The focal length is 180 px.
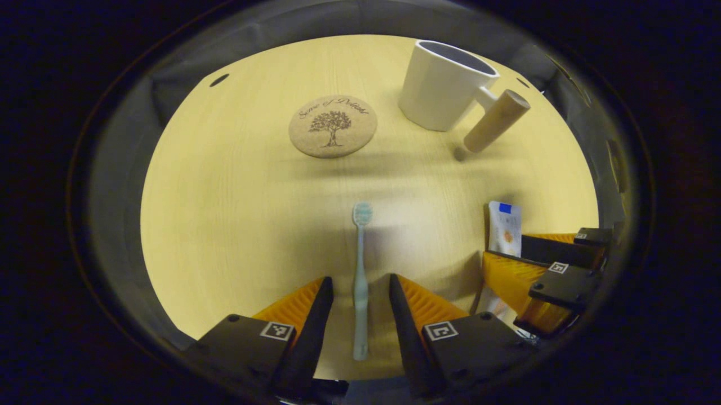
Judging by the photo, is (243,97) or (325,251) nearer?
(325,251)

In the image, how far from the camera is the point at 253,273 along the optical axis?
155 mm

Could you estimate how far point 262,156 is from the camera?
182mm

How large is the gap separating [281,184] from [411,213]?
0.14 m

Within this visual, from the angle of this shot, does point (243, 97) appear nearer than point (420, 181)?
No

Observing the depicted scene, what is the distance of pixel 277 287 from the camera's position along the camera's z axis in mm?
153

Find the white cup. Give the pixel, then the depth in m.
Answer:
(439,90), 0.122 m

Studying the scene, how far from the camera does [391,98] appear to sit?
19.5 cm

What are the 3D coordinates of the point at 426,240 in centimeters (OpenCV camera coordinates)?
(6.3, 3.5, 16.2)

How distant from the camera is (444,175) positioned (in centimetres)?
17.4

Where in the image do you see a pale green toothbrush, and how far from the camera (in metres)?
(360, 264), 0.155 metres

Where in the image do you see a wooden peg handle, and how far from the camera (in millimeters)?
[495,121], 103 millimeters

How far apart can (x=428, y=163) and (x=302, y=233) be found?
5.95 inches

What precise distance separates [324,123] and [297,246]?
15.7 centimetres

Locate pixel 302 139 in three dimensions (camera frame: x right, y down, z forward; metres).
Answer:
(-0.066, -0.088, 0.183)

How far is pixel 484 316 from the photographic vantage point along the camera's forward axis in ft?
0.20

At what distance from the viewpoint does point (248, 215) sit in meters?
0.17

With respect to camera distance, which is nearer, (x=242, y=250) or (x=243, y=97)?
(x=242, y=250)

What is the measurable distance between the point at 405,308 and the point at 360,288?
6.1 cm

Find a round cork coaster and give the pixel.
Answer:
(332, 125)

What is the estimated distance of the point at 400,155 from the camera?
0.18m

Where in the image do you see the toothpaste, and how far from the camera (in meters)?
(504, 225), 0.151 meters
